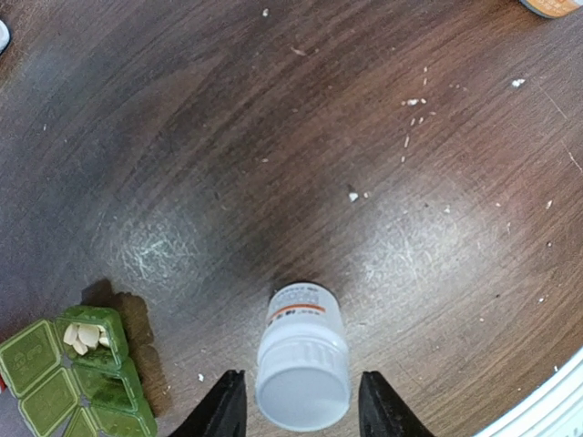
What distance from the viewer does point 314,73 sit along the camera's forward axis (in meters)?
0.117

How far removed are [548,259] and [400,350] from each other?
0.097 metres

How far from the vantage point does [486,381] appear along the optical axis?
0.474 ft

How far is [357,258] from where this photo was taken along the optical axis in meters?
0.131

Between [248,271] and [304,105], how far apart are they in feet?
0.248

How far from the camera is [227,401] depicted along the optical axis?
0.073 meters

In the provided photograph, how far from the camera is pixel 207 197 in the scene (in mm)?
128

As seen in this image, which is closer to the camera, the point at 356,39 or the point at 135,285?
the point at 356,39

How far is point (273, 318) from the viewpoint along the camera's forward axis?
0.360 feet

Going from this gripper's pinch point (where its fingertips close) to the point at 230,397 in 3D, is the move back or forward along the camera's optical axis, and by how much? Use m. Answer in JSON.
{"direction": "back", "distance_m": 0.017}

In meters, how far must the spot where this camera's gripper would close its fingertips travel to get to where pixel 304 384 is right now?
0.017

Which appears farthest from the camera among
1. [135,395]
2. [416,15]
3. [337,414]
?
[135,395]

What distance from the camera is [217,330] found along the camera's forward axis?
14.0cm

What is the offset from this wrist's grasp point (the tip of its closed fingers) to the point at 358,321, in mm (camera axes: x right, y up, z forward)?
(26, 9, 44)

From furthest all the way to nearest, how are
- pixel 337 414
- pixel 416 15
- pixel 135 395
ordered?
pixel 135 395
pixel 416 15
pixel 337 414

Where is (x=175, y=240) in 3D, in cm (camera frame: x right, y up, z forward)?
(-5.7, -0.6, 13.2)

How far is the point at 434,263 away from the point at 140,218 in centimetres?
13.7

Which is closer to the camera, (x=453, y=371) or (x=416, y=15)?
(x=416, y=15)

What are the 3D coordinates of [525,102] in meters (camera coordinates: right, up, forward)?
(0.112, 0.062, 0.115)

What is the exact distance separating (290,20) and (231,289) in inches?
4.84

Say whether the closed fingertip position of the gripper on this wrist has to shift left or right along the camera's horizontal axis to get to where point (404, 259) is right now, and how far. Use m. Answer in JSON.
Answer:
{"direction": "right", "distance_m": 0.045}

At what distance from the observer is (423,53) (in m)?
0.114

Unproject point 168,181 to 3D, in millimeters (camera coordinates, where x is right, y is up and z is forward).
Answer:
(-58, 20, 127)

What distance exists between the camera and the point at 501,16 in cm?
10.7

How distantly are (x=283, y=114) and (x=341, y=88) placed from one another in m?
0.026

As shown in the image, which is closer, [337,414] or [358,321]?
[337,414]

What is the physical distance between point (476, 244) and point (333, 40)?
0.371ft
